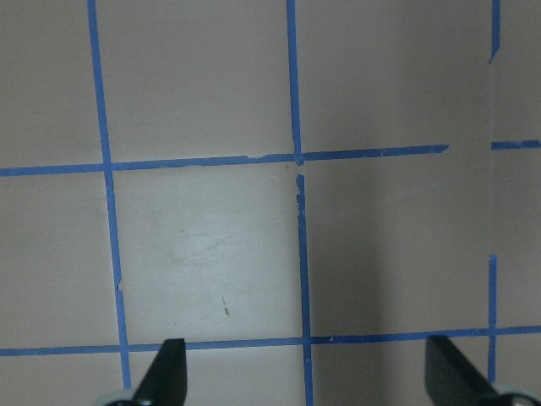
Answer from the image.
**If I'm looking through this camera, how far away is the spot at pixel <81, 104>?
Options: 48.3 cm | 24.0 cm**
48.3 cm

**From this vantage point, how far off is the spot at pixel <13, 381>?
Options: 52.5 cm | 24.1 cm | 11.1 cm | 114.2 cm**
52.5 cm

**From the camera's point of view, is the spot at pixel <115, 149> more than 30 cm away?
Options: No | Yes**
Yes

